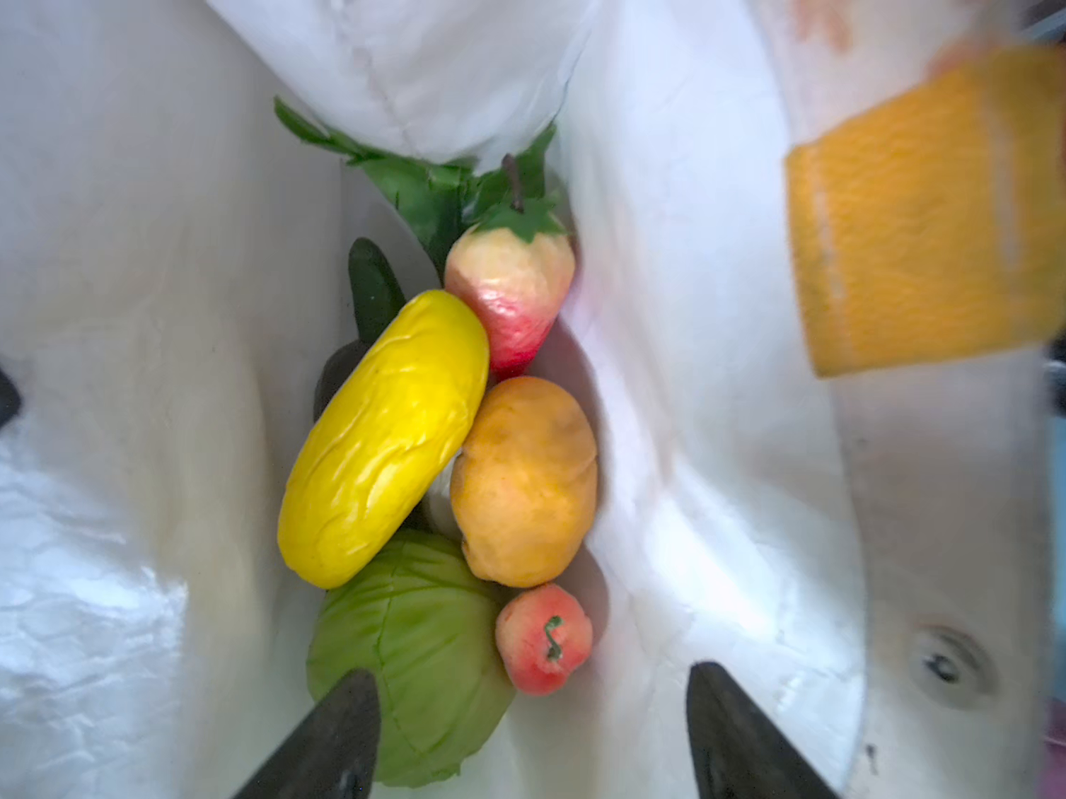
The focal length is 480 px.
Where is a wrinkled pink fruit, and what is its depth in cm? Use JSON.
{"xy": [508, 275], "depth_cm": 17.5}
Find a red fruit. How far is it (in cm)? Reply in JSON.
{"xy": [542, 623], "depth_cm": 19.4}
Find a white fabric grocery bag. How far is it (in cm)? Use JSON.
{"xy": [117, 614], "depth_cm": 10.9}
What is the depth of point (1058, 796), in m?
0.161
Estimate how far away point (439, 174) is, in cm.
18.2
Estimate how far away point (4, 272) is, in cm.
8.5
